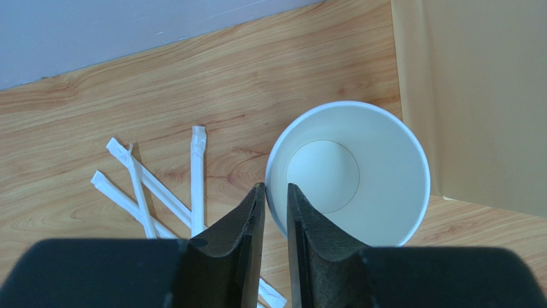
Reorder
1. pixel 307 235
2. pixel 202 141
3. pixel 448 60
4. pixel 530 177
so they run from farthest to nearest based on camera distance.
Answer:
pixel 202 141, pixel 448 60, pixel 530 177, pixel 307 235

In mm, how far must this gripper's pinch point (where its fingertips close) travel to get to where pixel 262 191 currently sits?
18

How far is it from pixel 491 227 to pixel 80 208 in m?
0.42

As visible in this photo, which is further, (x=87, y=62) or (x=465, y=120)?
(x=87, y=62)

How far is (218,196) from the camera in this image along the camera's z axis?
281mm

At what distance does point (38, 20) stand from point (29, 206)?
188 millimetres

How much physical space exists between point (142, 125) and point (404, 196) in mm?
254

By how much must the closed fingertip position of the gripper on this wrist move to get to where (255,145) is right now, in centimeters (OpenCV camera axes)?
(-2.1, -3.1, 13.3)

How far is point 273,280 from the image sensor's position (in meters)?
0.28

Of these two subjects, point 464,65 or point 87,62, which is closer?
point 464,65

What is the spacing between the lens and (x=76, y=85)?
29.0cm

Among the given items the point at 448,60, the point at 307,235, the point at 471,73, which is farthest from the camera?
the point at 448,60

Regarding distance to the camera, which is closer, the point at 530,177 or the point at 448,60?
the point at 530,177

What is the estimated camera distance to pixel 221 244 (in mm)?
73

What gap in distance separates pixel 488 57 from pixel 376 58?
0.14 metres

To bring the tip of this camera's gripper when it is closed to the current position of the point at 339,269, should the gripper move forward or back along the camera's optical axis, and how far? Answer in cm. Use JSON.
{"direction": "back", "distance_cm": 10.8}

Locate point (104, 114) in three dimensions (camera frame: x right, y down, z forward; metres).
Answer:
(-0.180, -0.044, 0.288)

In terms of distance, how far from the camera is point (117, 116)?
11.32 inches

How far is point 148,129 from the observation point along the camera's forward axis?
28.6cm

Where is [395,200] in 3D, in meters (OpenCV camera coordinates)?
(0.070, 0.026, 0.165)

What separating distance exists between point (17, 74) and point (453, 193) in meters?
0.41

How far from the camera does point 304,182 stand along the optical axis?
0.23 metres

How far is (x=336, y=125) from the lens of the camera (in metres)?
0.18

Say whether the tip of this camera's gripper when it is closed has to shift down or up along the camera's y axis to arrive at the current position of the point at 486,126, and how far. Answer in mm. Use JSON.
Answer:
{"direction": "up", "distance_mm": 37}

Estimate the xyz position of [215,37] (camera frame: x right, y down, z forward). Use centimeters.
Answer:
(-6.5, -12.5, 28.9)

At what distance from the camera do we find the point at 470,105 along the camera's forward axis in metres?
0.17

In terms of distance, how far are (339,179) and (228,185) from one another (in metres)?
0.12
